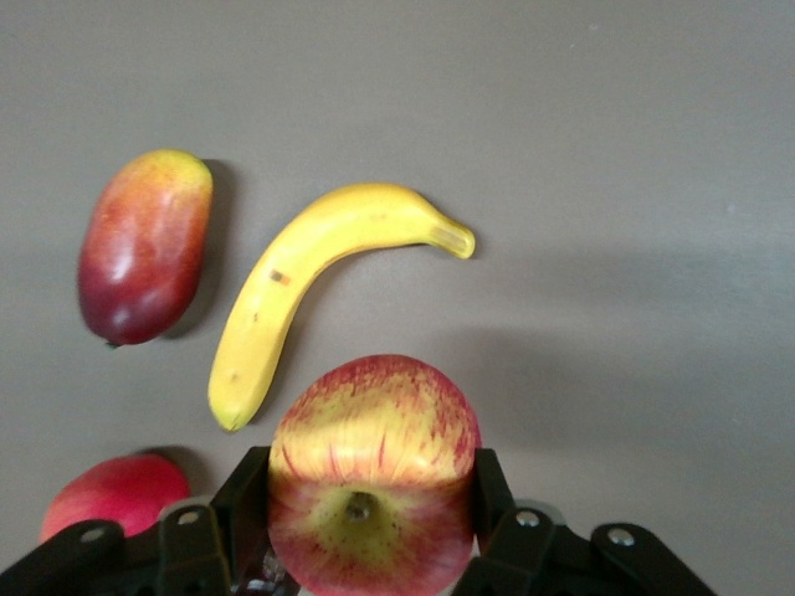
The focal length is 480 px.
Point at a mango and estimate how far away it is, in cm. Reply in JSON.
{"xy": [144, 245], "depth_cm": 26.5}
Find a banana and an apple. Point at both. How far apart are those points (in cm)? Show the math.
Banana: at (311, 279), depth ≈ 27.4 cm
Apple: at (370, 468), depth ≈ 12.9 cm
Difference in the image plane ≈ 7.2 cm
Depth difference = 27.4 - 12.9 = 14.5 cm
Distance = √(difference in the image plane² + depth difference²) = √(7.2² + 14.5²) = 16.2 cm
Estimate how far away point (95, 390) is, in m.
0.333
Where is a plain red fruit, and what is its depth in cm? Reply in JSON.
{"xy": [109, 493], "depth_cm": 27.2}
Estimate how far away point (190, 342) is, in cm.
32.1
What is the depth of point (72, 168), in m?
0.323
